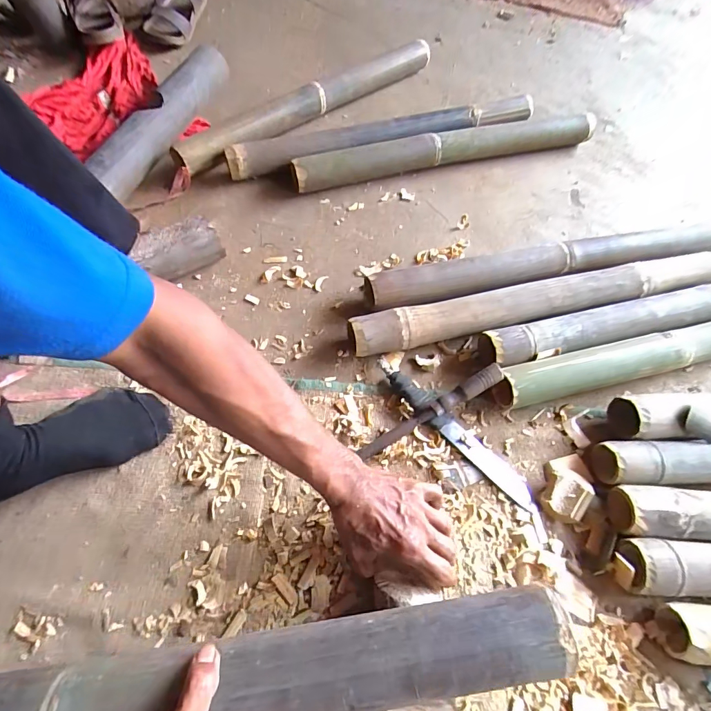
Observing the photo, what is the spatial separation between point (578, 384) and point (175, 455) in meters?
0.56

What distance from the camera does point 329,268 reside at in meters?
0.68

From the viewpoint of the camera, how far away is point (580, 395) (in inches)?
23.13

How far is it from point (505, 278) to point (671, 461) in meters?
0.32

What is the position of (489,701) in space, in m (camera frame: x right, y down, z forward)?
(0.142, 0.365, 0.429)

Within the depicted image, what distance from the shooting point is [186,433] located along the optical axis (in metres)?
0.54

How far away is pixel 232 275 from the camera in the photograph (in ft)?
2.20

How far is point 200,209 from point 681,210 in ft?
2.91

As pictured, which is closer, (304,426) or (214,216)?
(304,426)

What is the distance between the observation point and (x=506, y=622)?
1.176 ft

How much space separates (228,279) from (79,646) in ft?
1.65

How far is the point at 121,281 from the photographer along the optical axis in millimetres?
250

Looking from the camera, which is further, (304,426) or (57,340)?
(304,426)

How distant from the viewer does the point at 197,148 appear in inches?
28.85

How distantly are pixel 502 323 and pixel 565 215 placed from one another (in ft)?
1.01

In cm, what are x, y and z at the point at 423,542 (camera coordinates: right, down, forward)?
(6.9, 19.0, 41.1)

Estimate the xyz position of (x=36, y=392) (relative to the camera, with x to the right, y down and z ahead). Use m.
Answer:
(-0.431, 0.050, 0.548)

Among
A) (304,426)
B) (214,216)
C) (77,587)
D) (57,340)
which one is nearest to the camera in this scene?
(57,340)

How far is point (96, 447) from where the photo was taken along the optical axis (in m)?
0.49

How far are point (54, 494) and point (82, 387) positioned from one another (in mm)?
142

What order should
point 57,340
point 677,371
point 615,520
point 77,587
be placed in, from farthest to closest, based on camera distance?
point 677,371 → point 615,520 → point 77,587 → point 57,340

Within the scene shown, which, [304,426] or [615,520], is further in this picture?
[615,520]

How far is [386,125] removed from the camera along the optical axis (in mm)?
744
